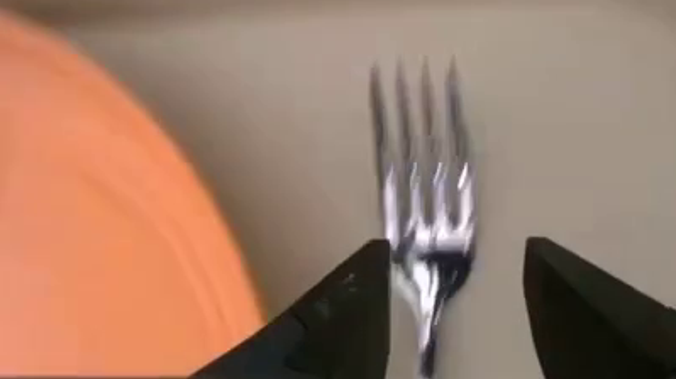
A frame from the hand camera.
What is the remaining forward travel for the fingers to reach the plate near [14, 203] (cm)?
6.7 centimetres.
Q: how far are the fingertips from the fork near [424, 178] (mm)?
49 millimetres.
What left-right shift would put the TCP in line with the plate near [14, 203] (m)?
Left 0.139 metres.
